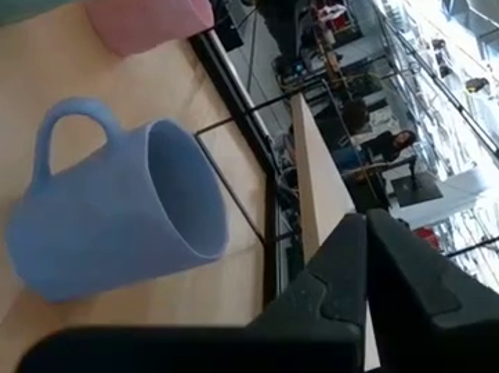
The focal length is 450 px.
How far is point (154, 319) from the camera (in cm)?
34.5
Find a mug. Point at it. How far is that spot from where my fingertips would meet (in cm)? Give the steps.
Where the fingertips would meet: pixel (352, 240), depth ~ 10.9 cm
Mug: pixel (119, 220), depth ~ 22.7 cm
Forward = object depth - fingertip depth = 22.7 - 10.9 = 11.8 cm
Right of the fingertips ~ -10.6 cm
Down from the fingertips ~ 1.0 cm
Straight-line distance = sqrt(forward**2 + right**2 + down**2) = sqrt(11.8**2 + (-10.6)**2 + 1.0**2) = 15.9 cm
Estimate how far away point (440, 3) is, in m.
4.453
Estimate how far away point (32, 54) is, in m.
0.323
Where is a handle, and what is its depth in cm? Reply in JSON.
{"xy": [87, 107], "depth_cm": 22.6}
